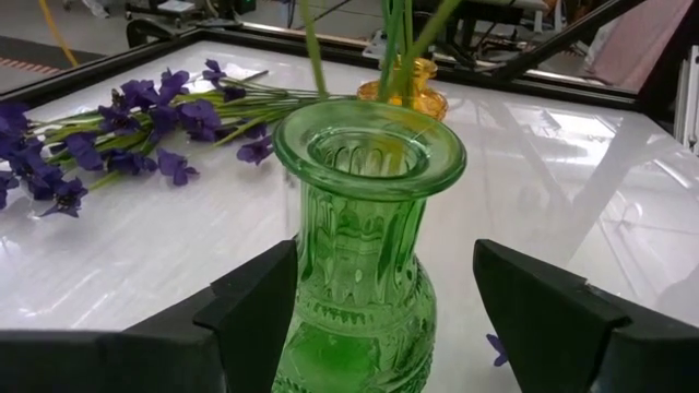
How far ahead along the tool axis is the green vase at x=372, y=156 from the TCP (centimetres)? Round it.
1
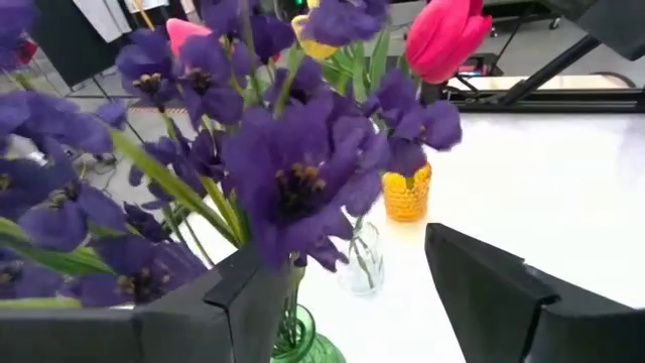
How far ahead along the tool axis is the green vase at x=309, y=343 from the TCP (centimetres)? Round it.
9
